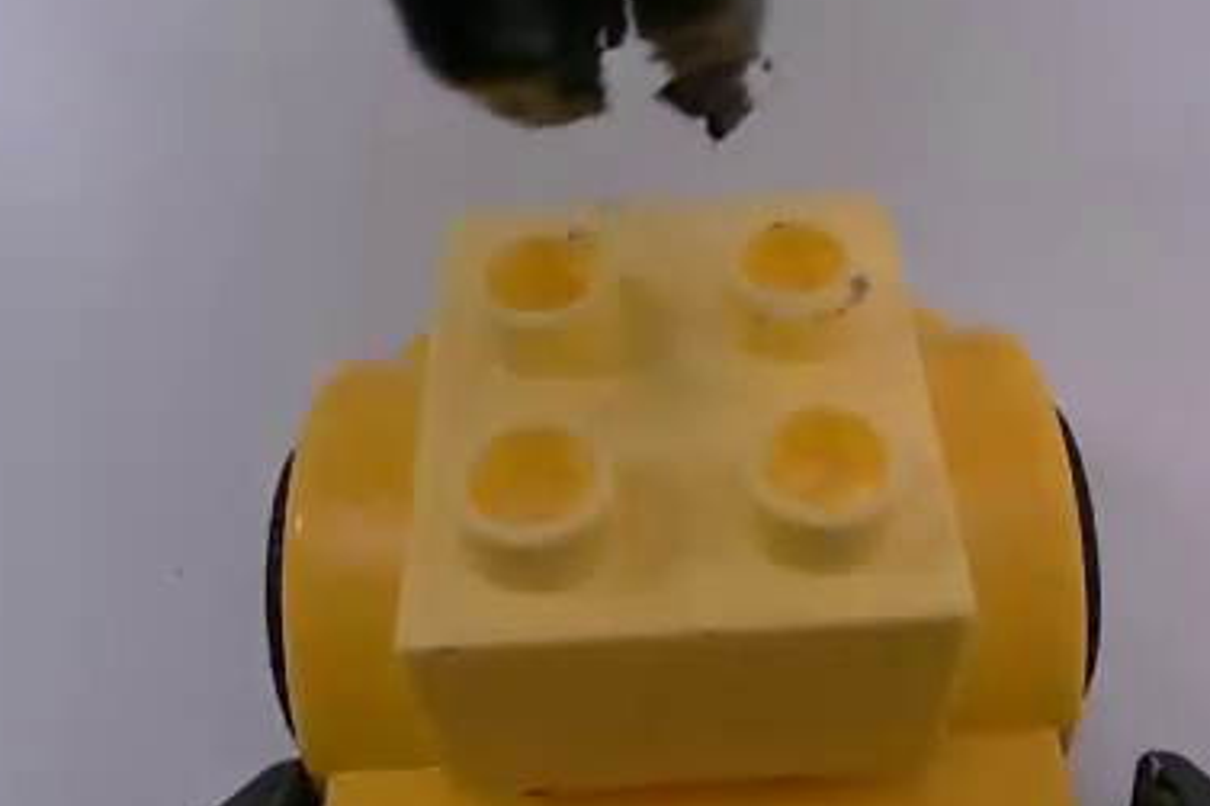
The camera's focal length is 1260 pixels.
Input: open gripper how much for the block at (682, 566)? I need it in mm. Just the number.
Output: 32
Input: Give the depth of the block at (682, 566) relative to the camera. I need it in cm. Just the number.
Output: 7.2
